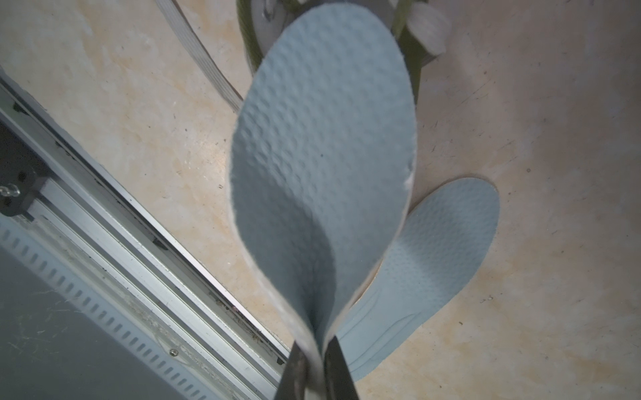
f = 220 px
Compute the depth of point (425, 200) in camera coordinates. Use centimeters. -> roughly 19.5 centimeters
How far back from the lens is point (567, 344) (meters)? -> roughly 0.226 meters
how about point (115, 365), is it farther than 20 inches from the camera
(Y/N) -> N
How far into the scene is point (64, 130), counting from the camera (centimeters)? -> roughly 20.7 centimeters
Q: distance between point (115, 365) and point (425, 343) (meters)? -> roughly 0.380 meters
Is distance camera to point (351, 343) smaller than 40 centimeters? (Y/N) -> Y
